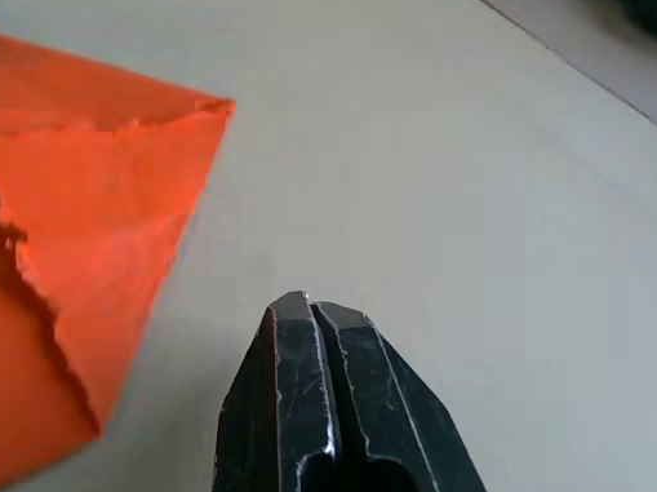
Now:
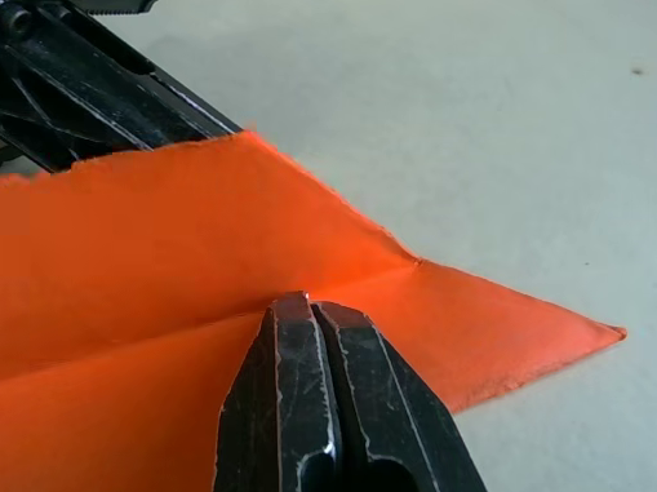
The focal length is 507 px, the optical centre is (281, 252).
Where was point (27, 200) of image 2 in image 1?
out of view
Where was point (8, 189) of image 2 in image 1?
out of view
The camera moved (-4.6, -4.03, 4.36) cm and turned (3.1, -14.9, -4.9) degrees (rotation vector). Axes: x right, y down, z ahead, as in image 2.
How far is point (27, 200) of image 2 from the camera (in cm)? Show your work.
In image 1: out of view, so can't triangulate
Depth by eye ≈ 9.1 cm
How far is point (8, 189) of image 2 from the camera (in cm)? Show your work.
In image 1: out of view, so can't triangulate
Depth by eye ≈ 9.0 cm
